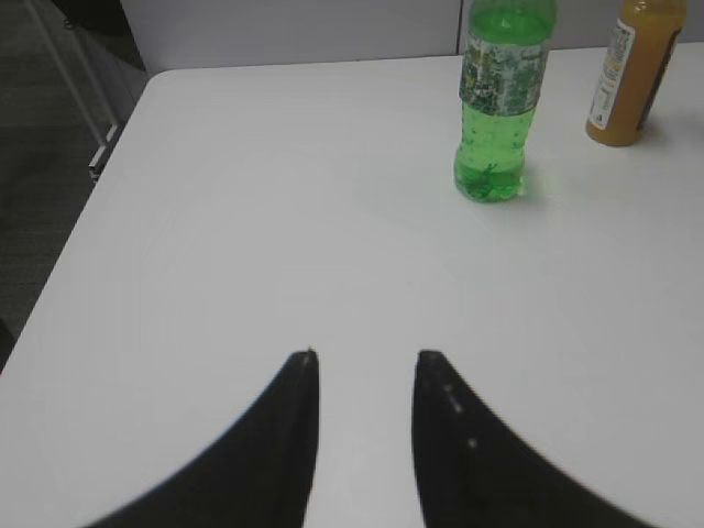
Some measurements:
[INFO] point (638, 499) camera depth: 31 centimeters
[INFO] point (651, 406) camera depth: 35 centimeters
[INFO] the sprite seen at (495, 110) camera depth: 40 centimeters
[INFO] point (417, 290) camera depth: 41 centimeters
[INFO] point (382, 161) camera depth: 52 centimeters
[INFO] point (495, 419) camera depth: 9 centimeters
